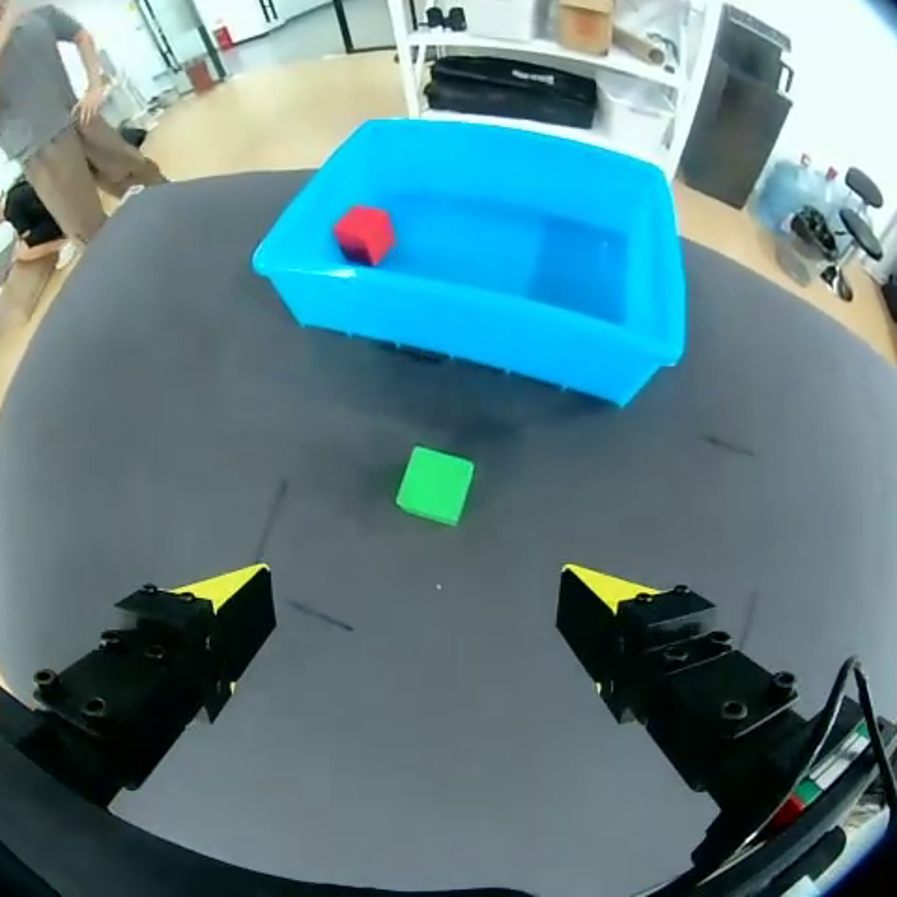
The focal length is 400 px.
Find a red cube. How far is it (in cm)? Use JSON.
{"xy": [365, 234], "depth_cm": 23.7}
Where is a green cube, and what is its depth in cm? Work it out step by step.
Pixel: (436, 484)
Opposite edges: (425, 516), (445, 454)
Apparent size = √((445 − 425)² + (516 − 454)²) = 65 px
True size ≈ 3.1 cm
Depth = focal length × true size ÷ apparent size = 400 × 3.1 ÷ 65 = 19.1 cm
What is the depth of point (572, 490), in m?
0.205
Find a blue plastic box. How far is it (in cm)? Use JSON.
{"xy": [535, 260], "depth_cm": 25.4}
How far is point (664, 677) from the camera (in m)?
0.052
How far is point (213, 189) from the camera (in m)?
0.333
